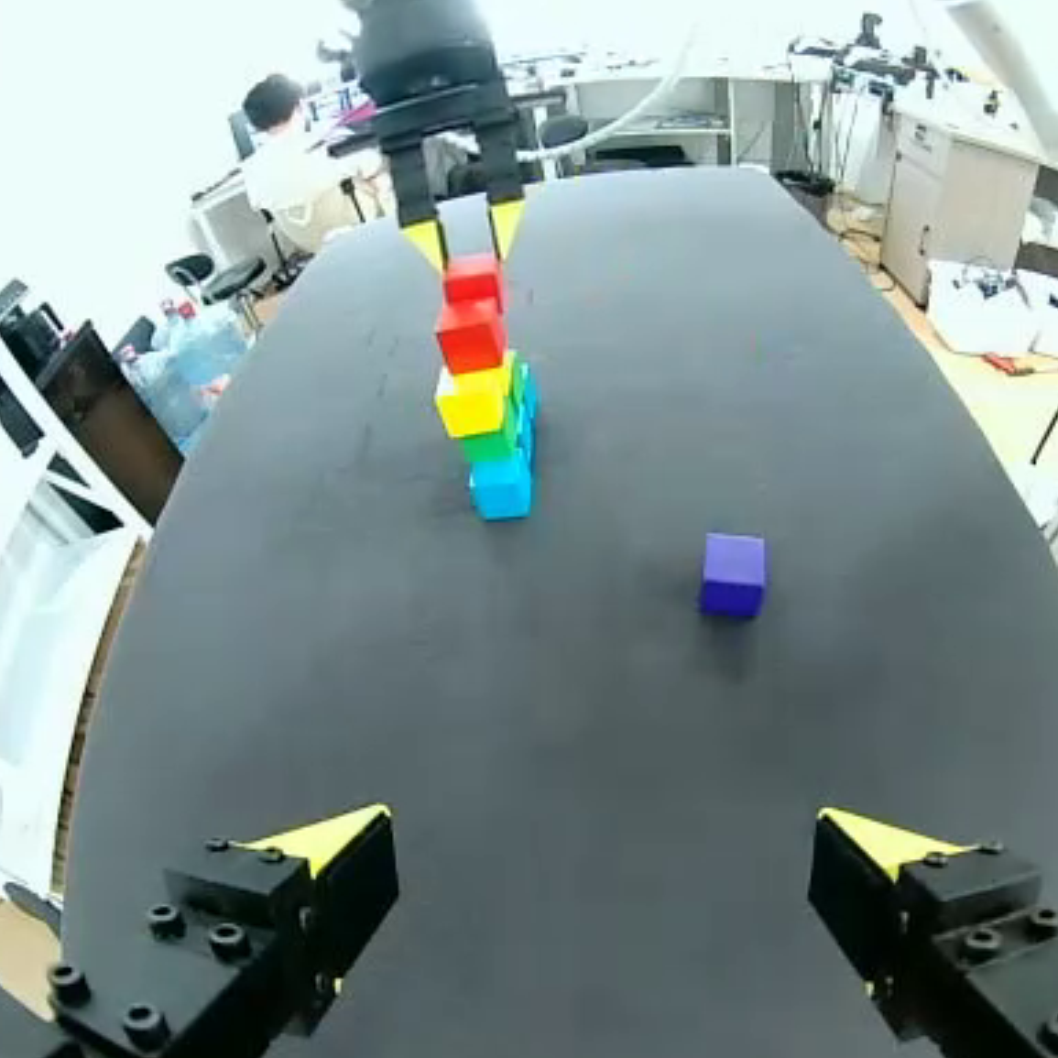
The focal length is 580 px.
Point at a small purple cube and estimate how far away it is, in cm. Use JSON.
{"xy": [735, 559], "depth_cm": 28.0}
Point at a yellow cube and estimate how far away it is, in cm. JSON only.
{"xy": [468, 399], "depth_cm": 28.3}
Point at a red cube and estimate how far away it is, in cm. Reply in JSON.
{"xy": [474, 339], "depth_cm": 26.9}
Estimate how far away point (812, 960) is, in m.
0.20
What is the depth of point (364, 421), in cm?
42.1
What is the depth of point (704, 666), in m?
0.28
